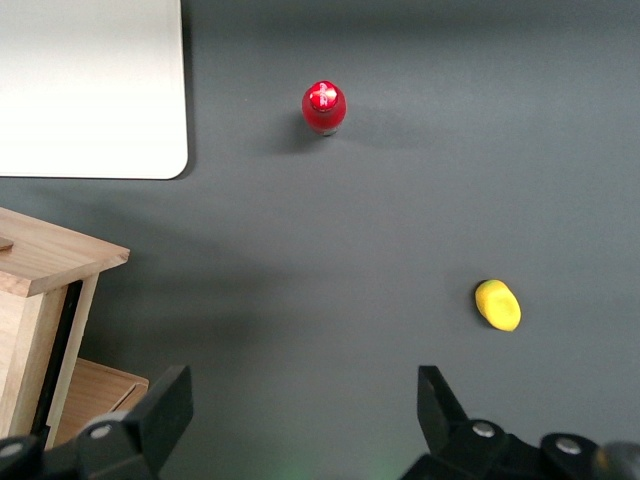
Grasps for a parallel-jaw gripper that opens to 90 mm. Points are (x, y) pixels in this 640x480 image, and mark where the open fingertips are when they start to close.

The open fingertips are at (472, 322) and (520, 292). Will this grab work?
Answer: Yes

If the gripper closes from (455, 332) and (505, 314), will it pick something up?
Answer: No

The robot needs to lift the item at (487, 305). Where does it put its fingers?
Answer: [[467, 313], [517, 291]]

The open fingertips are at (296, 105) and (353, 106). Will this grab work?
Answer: Yes

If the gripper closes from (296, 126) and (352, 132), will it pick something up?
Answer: No

